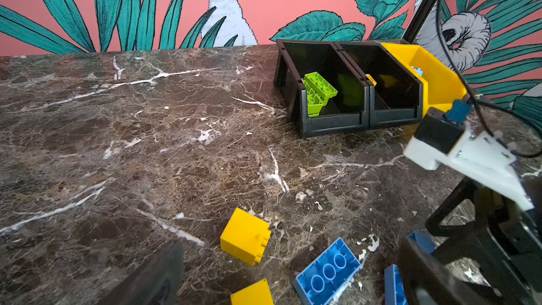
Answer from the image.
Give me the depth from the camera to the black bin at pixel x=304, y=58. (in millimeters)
The depth is 436 mm.
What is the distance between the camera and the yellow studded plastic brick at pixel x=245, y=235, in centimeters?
Depth: 21.5 cm.
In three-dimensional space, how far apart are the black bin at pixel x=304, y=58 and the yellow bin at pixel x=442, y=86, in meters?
0.309 m
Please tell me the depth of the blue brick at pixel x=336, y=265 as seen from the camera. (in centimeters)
Depth: 22.0 cm.
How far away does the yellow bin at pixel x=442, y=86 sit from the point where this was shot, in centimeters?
Approximately 47.4 cm.
